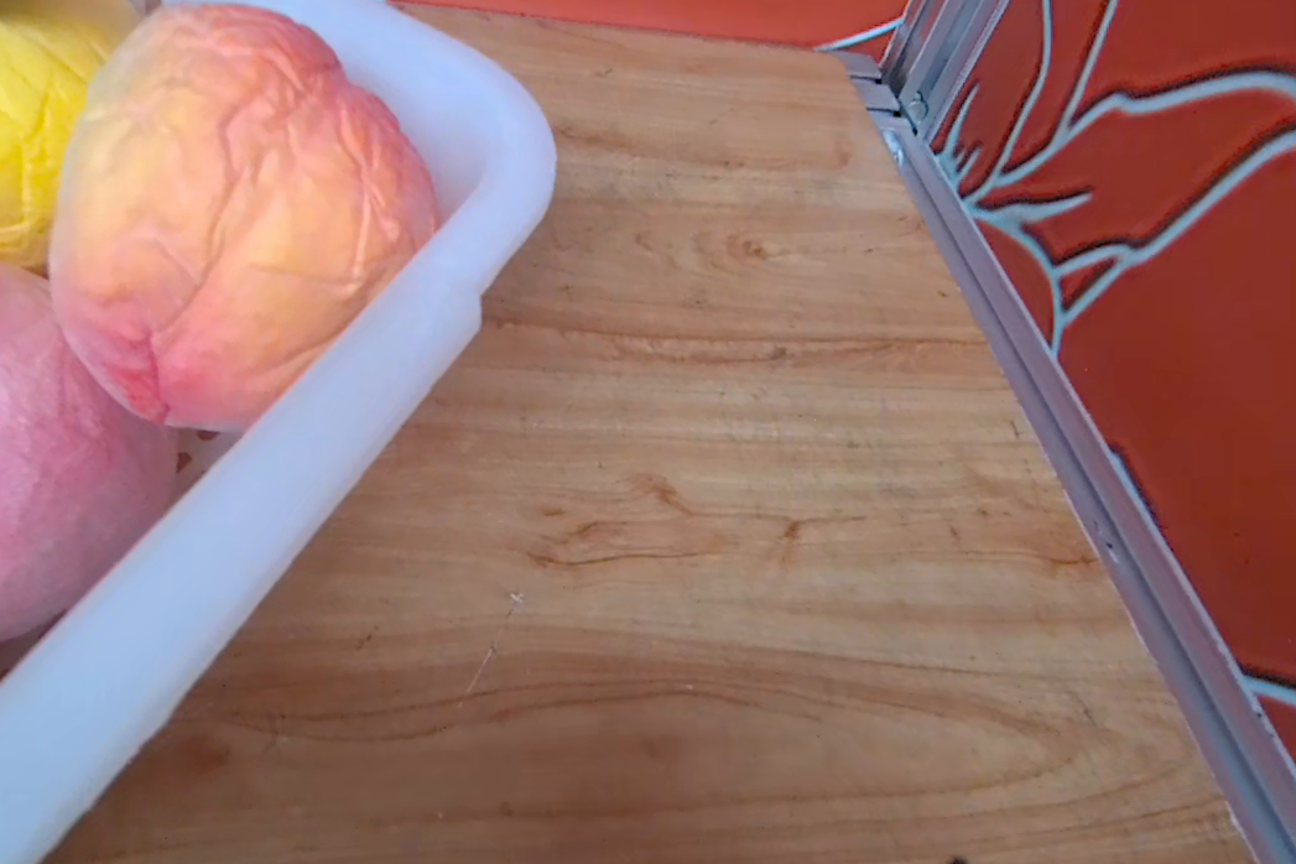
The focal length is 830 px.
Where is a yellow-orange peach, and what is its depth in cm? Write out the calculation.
Pixel: (249, 192)
Edges: (77, 351), (342, 69)
Span in the image = √((342 − 77)² + (351 − 69)²) = 387 px
Physical span ≈ 6.7 cm
Distance from the camera = focal length × physical span ÷ span in the image = 830 × 6.7 ÷ 387 = 14.4 cm
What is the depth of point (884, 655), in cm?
23.4
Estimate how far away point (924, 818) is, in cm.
20.9
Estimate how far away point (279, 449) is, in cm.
11.7
